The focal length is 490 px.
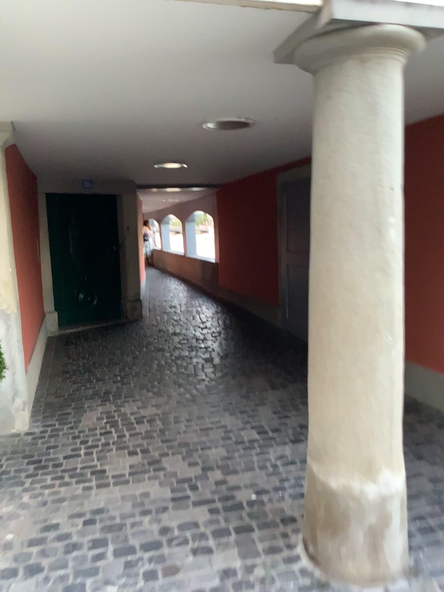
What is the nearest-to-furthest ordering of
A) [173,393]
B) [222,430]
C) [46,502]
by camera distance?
[46,502] → [222,430] → [173,393]

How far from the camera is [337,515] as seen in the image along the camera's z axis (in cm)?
203

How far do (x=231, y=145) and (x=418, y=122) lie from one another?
1629 mm

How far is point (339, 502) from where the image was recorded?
6.62ft

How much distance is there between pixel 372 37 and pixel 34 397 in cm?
365

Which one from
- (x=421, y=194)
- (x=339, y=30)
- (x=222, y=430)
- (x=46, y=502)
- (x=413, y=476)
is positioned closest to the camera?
(x=339, y=30)

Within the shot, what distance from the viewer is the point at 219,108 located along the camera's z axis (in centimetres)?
307

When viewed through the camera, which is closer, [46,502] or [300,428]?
[46,502]

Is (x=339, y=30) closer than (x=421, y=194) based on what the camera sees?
Yes

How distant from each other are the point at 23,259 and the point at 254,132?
6.96 ft

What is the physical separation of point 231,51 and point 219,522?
7.14ft

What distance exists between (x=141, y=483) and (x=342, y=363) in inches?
58.1

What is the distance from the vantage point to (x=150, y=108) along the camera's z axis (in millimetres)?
2951

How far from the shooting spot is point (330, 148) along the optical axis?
1865 millimetres

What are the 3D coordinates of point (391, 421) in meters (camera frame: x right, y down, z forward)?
(0.69, 0.53, 1.98)

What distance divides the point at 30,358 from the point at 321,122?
3153mm

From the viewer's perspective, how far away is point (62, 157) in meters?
4.52

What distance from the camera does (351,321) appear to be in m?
1.93

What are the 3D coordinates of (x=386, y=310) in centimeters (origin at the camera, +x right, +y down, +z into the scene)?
(63, 8, 187)

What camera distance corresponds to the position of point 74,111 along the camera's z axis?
2.92 m

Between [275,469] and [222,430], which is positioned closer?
[275,469]

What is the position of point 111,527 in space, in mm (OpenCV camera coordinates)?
(-536, 1158, 2391)

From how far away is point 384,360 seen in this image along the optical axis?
190 centimetres
